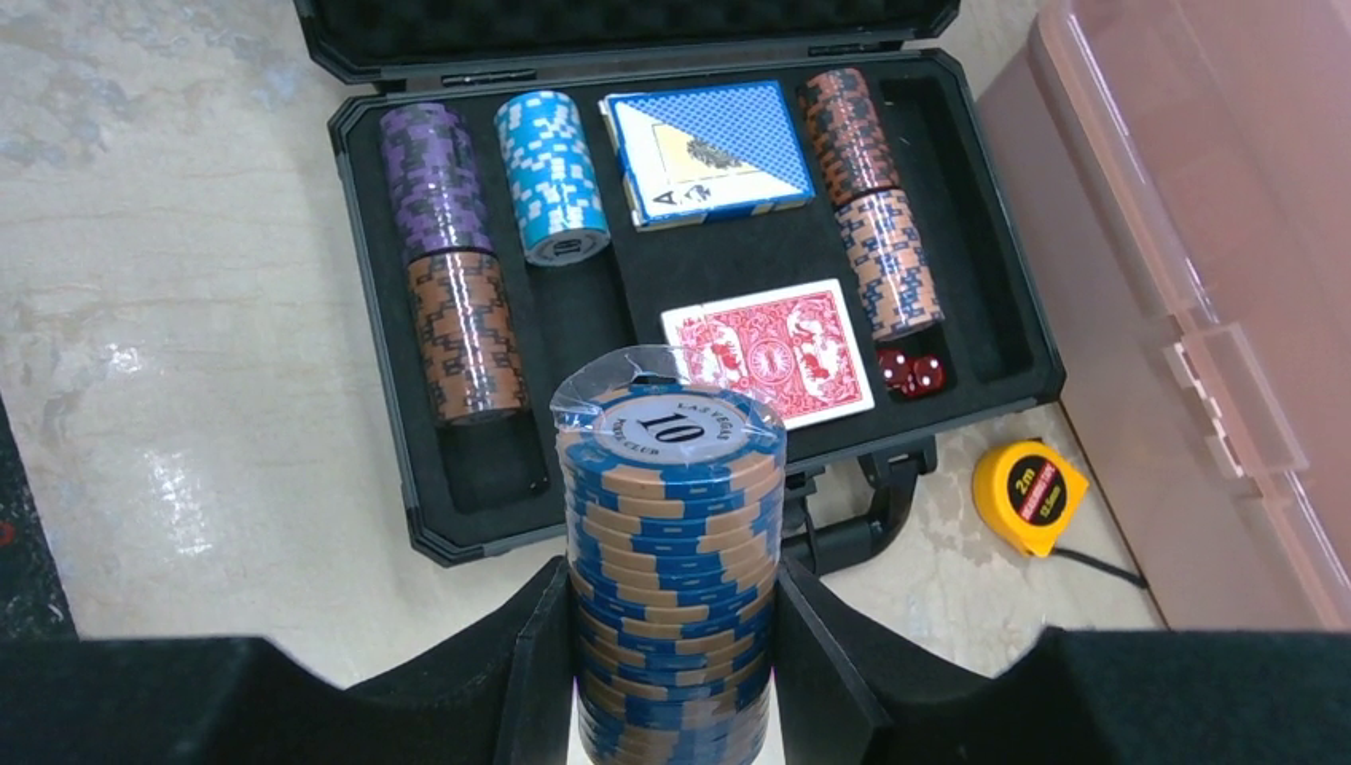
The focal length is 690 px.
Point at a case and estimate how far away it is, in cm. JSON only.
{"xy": [462, 54], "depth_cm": 32.2}
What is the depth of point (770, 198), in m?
0.333
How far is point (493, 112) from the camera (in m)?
0.318
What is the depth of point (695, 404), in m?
0.127
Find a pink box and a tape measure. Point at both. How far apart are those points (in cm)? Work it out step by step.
Pink box: pixel (1165, 110), depth ≈ 30.2 cm
Tape measure: pixel (1029, 486), depth ≈ 38.7 cm
Offset in the image plane ≈ 17.9 cm
Depth offset = 38.7 - 30.2 = 8.5 cm
Distance = √(offset in the image plane² + depth offset²) = √(17.9² + 8.5²) = 19.8 cm
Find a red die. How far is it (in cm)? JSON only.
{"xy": [926, 378], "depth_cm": 35.2}
